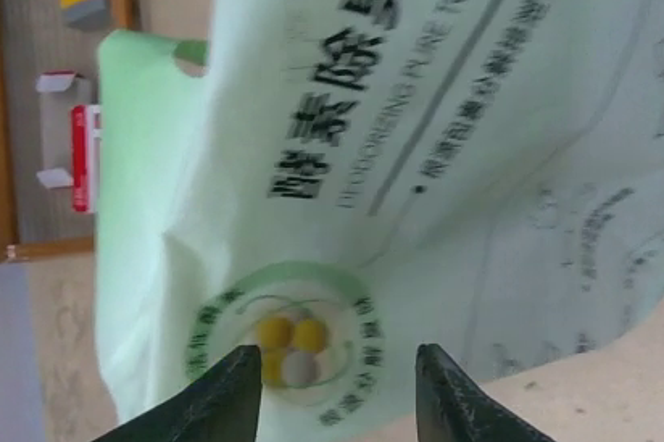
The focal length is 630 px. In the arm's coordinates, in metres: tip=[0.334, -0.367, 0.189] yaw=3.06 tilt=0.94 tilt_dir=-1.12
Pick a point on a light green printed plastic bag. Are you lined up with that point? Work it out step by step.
Light green printed plastic bag: at (452, 136)
Spot straight below the gripper: (353, 356)
Error right in the image ≈ 0.027 m
Error up in the image ≈ 0.050 m
Image right, in the arm's axes = (cos(yaw), sin(yaw)) = (cos(3.06), sin(3.06)) = (-0.997, 0.082)
Image up, in the arm's axes = (-sin(yaw), cos(yaw)) = (-0.082, -0.997)
Move = error right × image right + error up × image up = 0.027 × (-0.997, 0.082) + 0.050 × (-0.082, -0.997) = (-0.031, -0.048) m
Target = tip + move = (0.334, -0.367) + (-0.031, -0.048) = (0.303, -0.415) m
Distance to move = √((-0.031)² + (-0.048)²) = 0.057 m
Lined up (within 0.02 m)? 0.057 ≥ 0.02, so no
